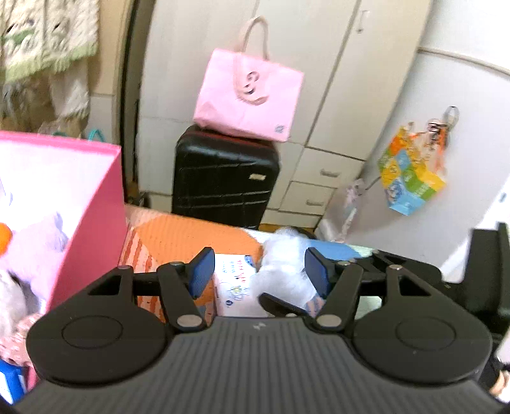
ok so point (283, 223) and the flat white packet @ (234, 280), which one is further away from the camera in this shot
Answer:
Point (283, 223).
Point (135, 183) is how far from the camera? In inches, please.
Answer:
Around 41.4 inches.
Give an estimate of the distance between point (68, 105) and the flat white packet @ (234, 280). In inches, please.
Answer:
Around 41.4 inches.
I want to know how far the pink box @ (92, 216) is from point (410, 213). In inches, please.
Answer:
Around 34.5 inches.
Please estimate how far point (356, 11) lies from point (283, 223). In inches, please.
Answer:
Around 43.0 inches.
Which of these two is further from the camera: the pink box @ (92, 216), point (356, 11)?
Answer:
Point (356, 11).
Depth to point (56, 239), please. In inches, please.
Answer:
Around 6.6 inches.
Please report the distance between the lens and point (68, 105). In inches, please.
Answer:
Around 28.6 inches.
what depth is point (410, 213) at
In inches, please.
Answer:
Around 28.1 inches.
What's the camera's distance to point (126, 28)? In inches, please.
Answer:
Around 27.1 inches.
